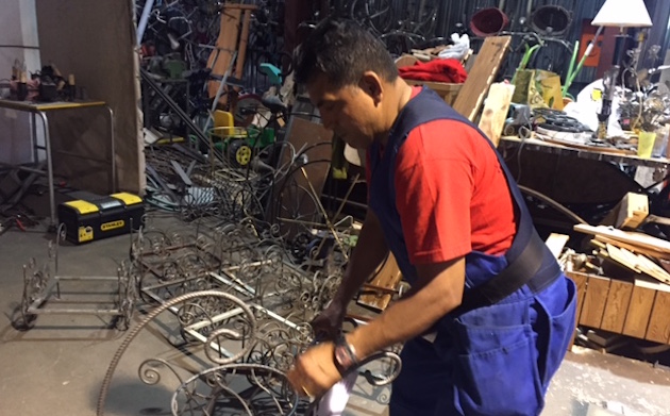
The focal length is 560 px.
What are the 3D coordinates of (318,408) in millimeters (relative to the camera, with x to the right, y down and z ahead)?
(-39, 477, 1339)

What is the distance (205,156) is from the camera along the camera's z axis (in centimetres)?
529

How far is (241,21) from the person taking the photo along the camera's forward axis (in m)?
6.95

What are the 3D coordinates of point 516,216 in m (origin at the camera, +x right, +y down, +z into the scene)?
(0.39, 0.02, 1.22)

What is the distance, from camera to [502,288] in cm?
118

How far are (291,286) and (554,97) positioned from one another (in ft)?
8.07

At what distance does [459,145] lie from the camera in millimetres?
1045

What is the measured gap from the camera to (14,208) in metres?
4.04

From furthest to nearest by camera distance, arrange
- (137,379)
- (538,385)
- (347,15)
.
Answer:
(347,15), (137,379), (538,385)

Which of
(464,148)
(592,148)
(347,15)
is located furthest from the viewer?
(347,15)

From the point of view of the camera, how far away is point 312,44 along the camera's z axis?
108cm

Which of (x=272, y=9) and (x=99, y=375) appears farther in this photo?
(x=272, y=9)

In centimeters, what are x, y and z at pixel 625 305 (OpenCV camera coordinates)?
(134, 45, 259)

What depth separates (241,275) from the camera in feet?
10.2

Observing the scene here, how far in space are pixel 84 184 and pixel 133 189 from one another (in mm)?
657

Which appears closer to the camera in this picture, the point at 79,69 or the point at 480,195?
the point at 480,195

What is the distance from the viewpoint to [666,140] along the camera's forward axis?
9.80ft

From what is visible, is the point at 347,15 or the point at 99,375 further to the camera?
the point at 347,15

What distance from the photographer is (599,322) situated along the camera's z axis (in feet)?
8.71

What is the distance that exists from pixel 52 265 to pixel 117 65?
150cm

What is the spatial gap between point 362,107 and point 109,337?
1.96 m

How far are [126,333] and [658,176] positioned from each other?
10.1ft

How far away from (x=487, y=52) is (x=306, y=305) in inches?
72.7
